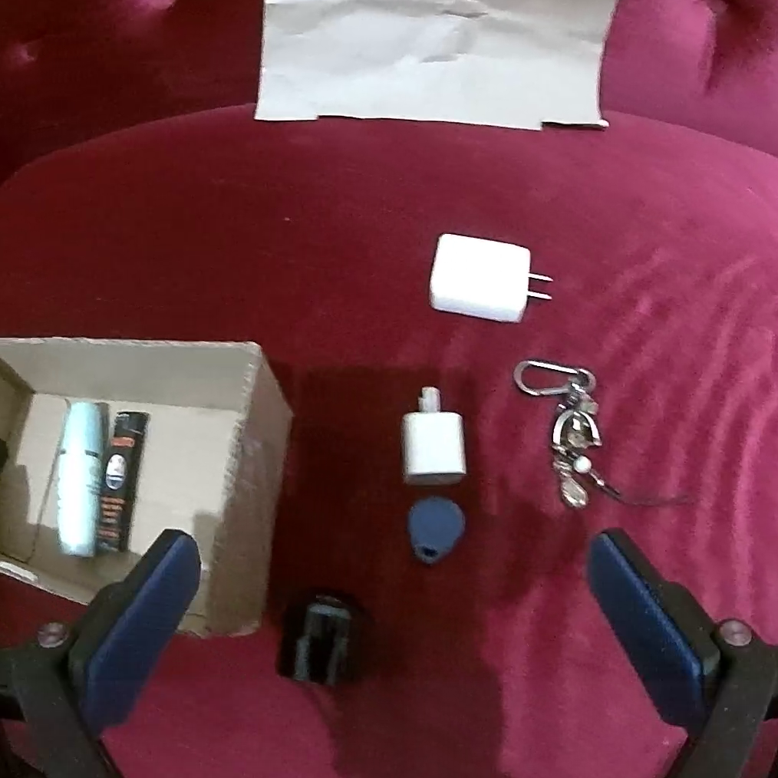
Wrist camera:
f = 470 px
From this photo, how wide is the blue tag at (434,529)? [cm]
Probably around 2.8 centimetres.
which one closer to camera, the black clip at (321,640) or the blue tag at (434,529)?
The black clip is nearer the lens.
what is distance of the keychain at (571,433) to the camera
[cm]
The depth is 23.8 centimetres.
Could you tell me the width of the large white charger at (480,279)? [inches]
I'd put it at 2.2 inches.
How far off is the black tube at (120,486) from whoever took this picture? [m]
About 0.217 metres from the camera.
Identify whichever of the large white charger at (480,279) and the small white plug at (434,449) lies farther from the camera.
It's the large white charger.
